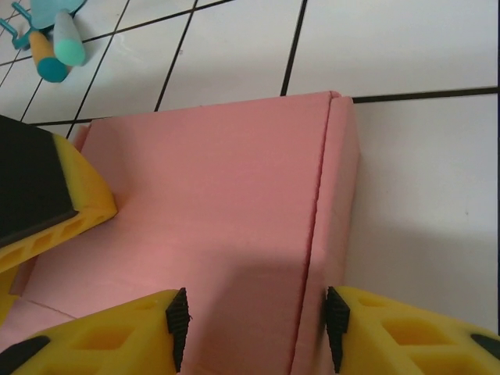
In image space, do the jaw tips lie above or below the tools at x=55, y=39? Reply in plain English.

In the shot, the jaw tips are below the tools at x=55, y=39.

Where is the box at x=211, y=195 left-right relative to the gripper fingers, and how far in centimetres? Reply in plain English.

Maybe 1.7 centimetres left.

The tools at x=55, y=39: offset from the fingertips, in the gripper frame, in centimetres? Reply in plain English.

You'd move 19.1 centimetres left, 7.2 centimetres up and 25.9 centimetres forward.

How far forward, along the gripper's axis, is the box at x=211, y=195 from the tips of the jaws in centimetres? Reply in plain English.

Around 3.9 centimetres forward.

